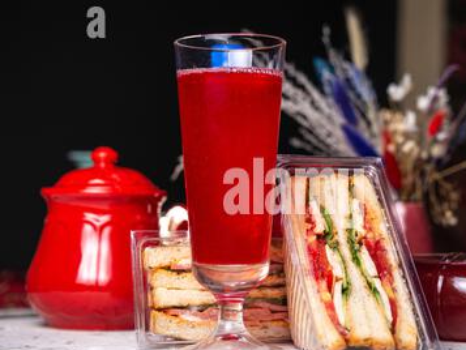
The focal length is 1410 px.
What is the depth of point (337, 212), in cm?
89.7
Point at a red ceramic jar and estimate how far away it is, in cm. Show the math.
Location: (92, 244)
Endpoints: (68, 327), (115, 152)
Apparent size = √((115 - 68)² + (327 - 152)²) = 181 px
True size ≈ 12.6 cm
Depth = focal length · true size / apparent size = 1410 · 12.6 / 181 = 98.2 cm
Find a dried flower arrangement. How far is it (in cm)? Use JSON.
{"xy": [389, 126], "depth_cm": 126.5}
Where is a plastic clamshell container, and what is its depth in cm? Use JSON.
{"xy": [306, 270], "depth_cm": 85.3}
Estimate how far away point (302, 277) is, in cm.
84.8
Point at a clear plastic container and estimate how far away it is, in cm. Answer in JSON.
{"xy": [306, 263], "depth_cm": 85.7}
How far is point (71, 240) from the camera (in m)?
0.979
